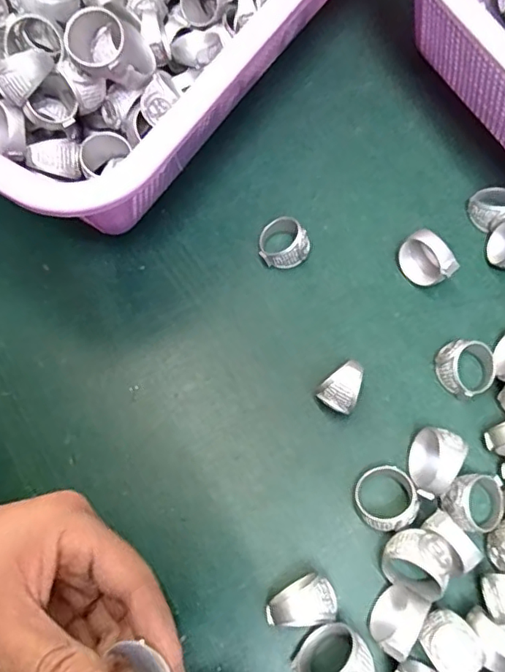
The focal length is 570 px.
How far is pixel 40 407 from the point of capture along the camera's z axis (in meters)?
0.272

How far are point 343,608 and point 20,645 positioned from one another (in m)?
0.130

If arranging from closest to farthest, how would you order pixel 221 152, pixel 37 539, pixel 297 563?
pixel 37 539 → pixel 297 563 → pixel 221 152

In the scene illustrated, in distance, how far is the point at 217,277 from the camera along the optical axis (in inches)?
11.68

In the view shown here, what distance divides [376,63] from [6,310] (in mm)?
262

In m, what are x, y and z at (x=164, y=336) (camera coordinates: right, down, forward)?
(-0.044, 0.000, 0.285)

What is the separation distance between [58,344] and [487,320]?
21.6 centimetres

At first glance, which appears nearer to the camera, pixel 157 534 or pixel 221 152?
pixel 157 534

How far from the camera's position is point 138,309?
0.289 m

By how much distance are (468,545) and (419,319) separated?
10.9cm

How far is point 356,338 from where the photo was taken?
0.284m

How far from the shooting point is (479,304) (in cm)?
29.1

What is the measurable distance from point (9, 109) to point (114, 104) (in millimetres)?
48

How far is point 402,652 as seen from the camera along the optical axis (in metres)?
0.215

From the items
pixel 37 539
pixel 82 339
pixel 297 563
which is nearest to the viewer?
pixel 37 539

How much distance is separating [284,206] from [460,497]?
0.558 ft

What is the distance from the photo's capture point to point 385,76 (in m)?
0.345

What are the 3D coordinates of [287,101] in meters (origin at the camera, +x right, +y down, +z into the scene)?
(0.021, -0.140, 0.337)

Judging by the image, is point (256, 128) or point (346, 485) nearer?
point (346, 485)

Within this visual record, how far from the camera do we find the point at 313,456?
0.859 feet

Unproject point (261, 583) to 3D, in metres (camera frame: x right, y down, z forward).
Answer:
(0.004, 0.105, 0.244)

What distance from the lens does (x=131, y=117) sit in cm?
26.8

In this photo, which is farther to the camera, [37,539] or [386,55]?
[386,55]
